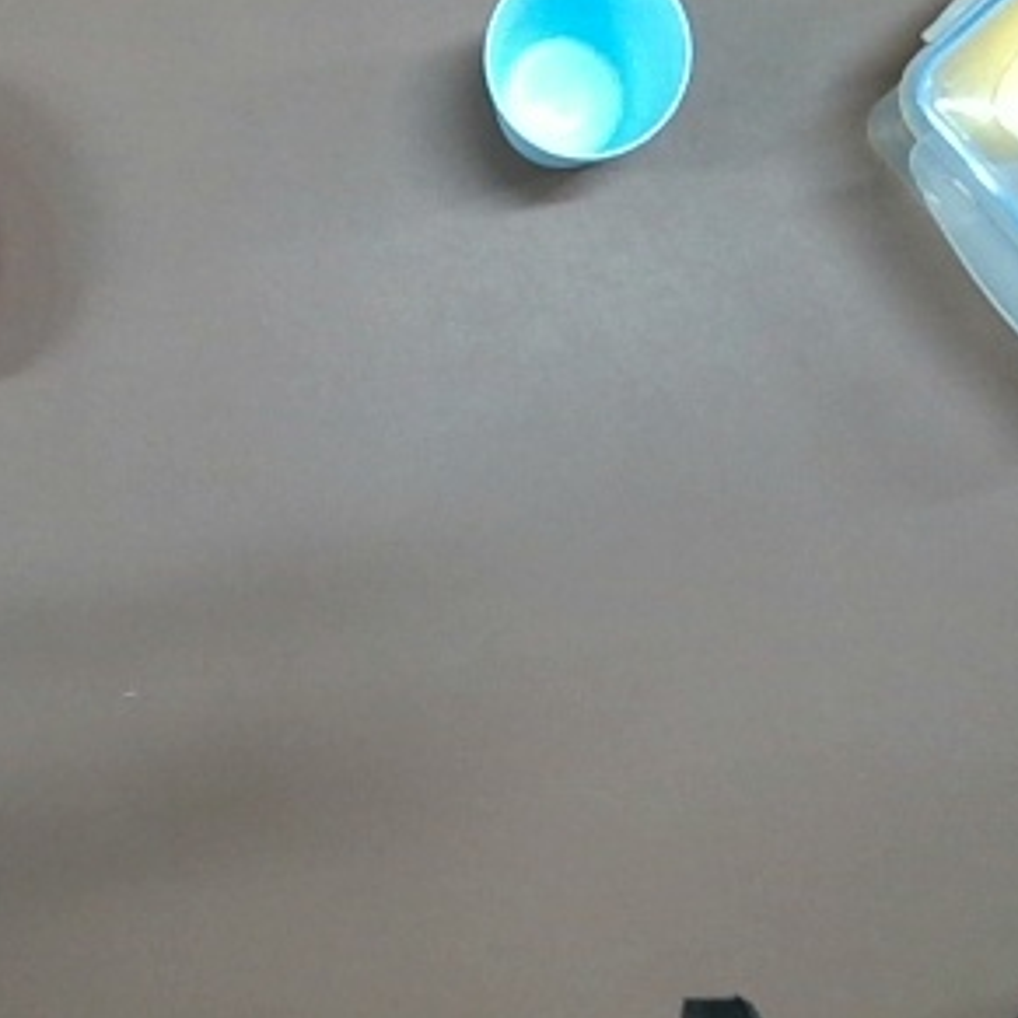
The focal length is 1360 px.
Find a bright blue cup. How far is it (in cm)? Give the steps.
Location: (585, 33)
Endpoints: (492, 87), (688, 21)
Span in the image = √((688 − 492)² + (87 − 21)²) = 207 px
True span ≈ 8.3 cm
Distance = focal length × true span ÷ span in the image = 1360 × 8.3 ÷ 207 = 54.5 cm
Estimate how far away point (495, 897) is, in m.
0.610
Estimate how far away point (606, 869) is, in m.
0.609
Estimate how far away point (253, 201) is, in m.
0.581
